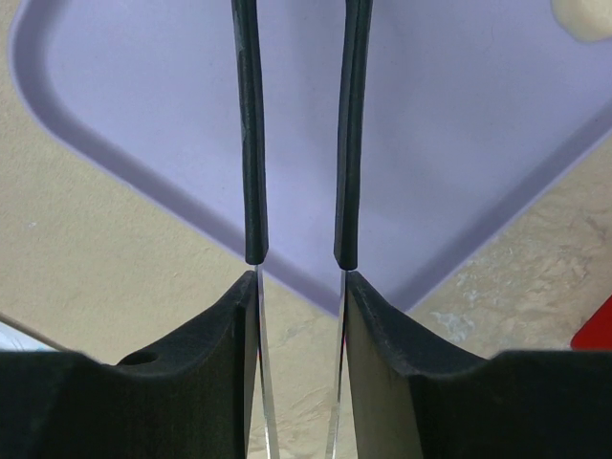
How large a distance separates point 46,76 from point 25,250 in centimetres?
9.3

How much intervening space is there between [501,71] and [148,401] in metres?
0.191

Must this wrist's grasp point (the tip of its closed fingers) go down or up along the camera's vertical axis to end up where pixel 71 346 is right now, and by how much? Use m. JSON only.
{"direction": "down", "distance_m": 0.052}

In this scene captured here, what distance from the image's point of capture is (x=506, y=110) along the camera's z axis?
189 mm

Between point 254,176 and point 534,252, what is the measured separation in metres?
0.180

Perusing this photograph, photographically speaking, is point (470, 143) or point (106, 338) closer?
point (470, 143)

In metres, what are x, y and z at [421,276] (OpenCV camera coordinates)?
(0.063, 0.026, 0.228)

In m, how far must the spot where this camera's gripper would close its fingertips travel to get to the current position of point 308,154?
0.070

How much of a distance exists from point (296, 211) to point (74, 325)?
0.148m

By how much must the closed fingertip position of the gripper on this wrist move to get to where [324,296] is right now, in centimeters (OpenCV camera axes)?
(1.2, 2.0, 8.1)

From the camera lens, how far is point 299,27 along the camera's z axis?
0.560ft

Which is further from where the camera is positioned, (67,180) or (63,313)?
(63,313)

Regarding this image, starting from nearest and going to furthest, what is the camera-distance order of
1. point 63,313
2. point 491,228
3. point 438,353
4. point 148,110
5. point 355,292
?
point 438,353 < point 355,292 < point 148,110 < point 491,228 < point 63,313

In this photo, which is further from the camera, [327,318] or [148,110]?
[327,318]

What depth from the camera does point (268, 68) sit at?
0.177 m

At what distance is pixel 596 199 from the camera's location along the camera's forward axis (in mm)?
216

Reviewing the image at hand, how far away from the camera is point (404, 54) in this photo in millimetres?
177

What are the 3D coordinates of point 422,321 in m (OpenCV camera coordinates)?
(0.070, 0.056, 0.249)

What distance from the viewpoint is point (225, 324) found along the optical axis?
93 mm

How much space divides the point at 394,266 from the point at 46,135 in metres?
0.181

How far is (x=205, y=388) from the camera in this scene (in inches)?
2.43

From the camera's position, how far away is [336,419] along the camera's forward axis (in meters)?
0.283

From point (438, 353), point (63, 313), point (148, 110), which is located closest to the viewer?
point (438, 353)

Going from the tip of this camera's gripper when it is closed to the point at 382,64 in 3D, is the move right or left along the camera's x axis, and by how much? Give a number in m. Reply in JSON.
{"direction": "right", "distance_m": 0.034}

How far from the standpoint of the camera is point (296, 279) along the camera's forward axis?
0.733 ft

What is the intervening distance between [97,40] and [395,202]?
0.491 feet

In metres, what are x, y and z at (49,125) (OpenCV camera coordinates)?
(-0.109, -0.044, 0.176)
